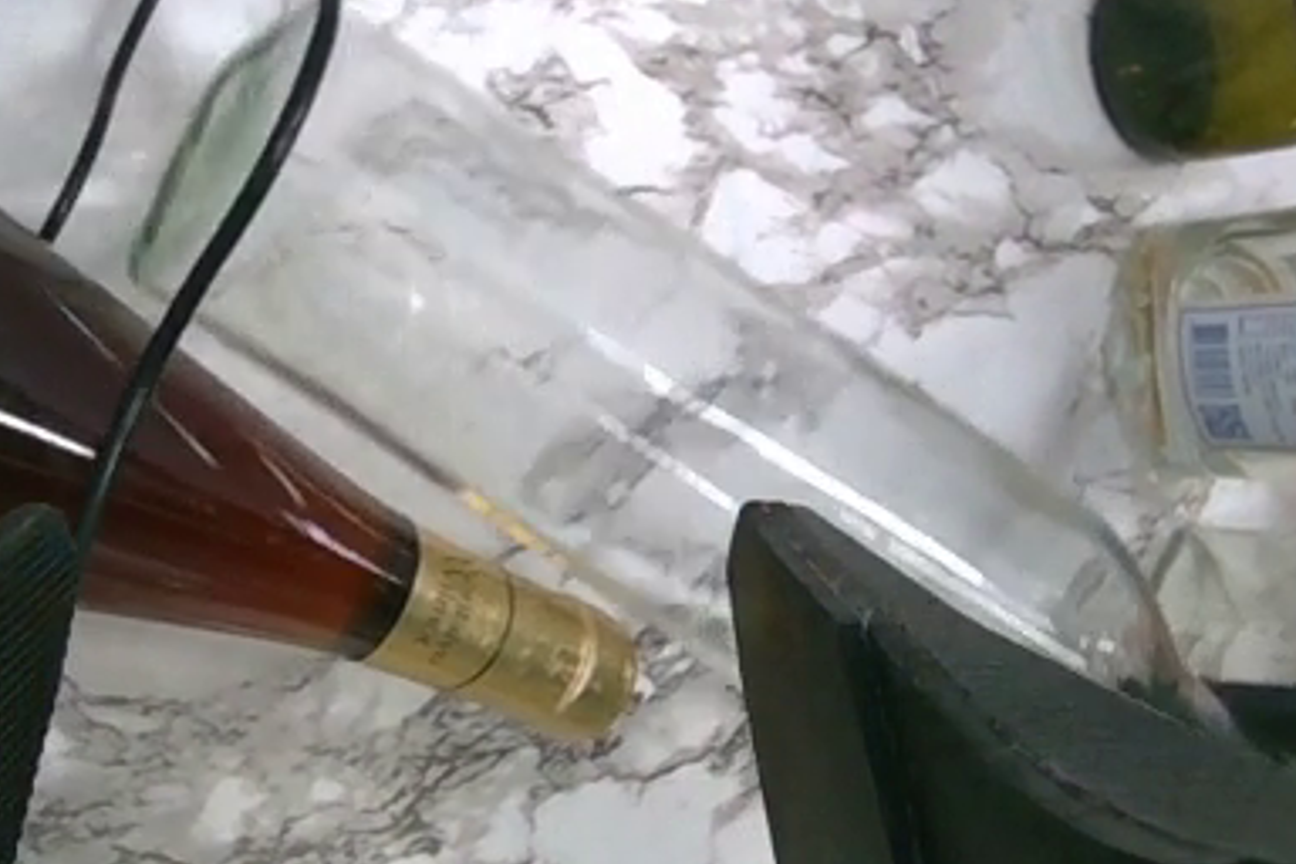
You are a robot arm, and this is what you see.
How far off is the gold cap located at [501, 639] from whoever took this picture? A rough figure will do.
0.29 m.

